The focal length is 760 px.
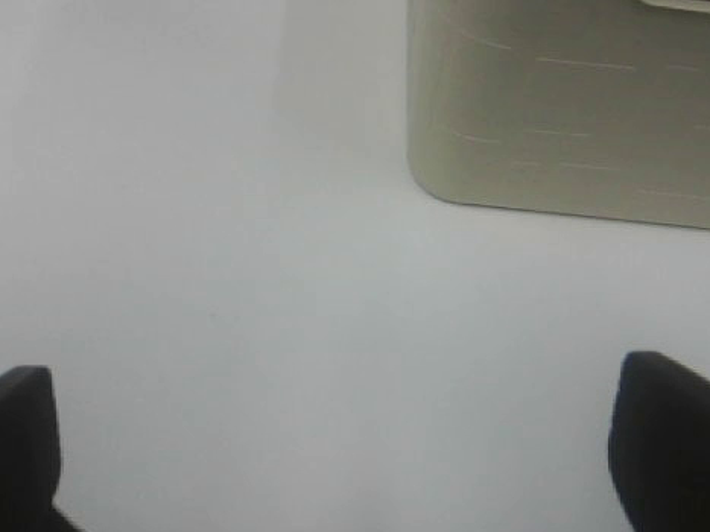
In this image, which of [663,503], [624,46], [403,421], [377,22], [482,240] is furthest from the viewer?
[377,22]

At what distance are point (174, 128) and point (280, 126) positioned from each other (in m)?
0.066

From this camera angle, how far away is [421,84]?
40.8 centimetres

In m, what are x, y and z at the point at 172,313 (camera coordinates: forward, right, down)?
(0.402, -0.097, 0.025)

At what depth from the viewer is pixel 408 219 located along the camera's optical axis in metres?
0.448

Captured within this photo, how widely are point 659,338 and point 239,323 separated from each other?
0.742 feet

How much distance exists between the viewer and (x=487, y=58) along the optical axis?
0.345 meters

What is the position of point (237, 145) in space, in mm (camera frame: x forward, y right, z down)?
(465, -73, -75)

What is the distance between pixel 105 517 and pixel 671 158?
327mm

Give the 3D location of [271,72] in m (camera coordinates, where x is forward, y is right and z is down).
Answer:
(0.500, -0.056, -0.130)

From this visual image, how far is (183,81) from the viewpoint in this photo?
0.488 meters

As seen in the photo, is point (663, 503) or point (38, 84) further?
point (38, 84)

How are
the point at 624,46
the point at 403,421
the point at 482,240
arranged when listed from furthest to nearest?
the point at 482,240 > the point at 403,421 > the point at 624,46

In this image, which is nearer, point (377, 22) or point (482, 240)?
point (482, 240)

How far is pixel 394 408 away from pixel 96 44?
0.311 metres

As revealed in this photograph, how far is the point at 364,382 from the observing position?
39.3 cm

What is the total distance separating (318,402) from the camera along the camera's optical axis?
385mm

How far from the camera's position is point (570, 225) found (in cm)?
45.7

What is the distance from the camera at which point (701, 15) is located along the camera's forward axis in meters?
0.313

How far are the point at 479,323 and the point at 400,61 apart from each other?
20.0 cm

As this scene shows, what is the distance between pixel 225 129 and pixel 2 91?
5.63 inches

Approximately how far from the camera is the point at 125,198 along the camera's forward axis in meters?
0.437
